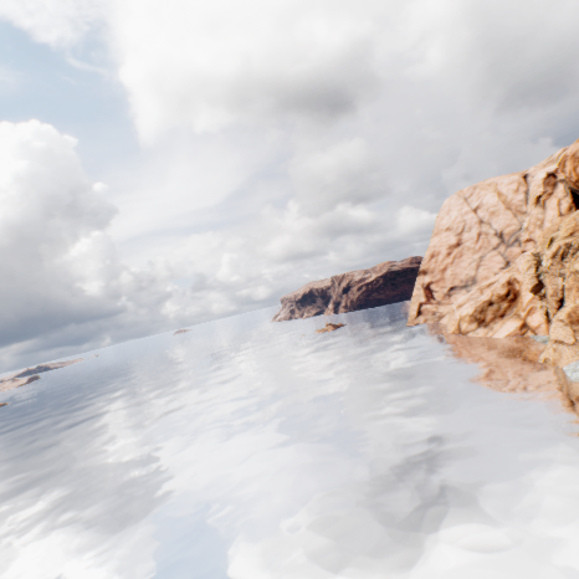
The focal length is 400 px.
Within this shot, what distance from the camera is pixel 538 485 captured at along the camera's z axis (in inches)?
964

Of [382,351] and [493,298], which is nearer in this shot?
[493,298]

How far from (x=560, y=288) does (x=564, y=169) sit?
87.6ft

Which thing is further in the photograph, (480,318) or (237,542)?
(480,318)

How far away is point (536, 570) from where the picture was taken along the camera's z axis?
60.9ft

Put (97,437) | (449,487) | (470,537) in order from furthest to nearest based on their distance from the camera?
1. (97,437)
2. (449,487)
3. (470,537)

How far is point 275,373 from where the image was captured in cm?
7262

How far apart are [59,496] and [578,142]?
78.3 meters

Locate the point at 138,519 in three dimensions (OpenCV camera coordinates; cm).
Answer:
(-1134, 1701, 2943)

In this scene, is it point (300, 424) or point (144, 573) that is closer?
point (144, 573)

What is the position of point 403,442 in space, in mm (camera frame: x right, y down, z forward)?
(8710, 12064, 33378)

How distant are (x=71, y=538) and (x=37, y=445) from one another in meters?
37.9

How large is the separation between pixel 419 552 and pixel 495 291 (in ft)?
175

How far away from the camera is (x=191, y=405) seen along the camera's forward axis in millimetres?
61960

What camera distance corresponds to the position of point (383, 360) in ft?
208

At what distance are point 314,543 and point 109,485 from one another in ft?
77.8

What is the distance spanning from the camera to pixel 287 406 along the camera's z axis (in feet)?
164

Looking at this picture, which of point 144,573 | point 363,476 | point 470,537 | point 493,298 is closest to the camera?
point 470,537

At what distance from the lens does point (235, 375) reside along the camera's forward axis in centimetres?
7911

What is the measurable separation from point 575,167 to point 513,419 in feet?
149

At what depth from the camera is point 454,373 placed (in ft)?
161

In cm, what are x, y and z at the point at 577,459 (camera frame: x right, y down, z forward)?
(1687, 1001, 2628)

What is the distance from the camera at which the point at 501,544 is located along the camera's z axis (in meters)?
20.4
